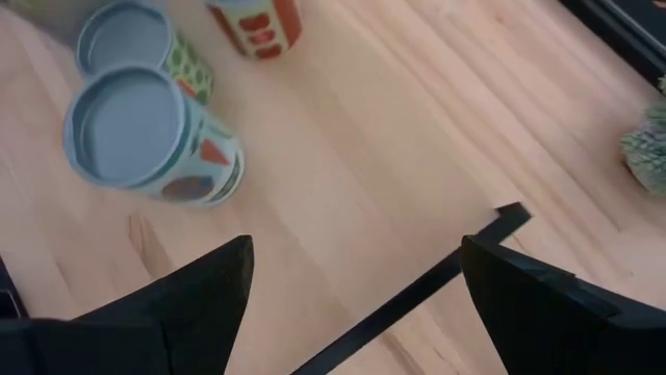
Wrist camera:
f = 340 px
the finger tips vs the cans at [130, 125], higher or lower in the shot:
Lower.
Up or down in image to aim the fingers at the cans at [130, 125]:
Up.
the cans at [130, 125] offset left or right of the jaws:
Left: 4.4 in.
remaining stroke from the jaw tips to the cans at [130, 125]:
2.9 in.
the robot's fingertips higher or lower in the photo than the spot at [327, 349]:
Higher.
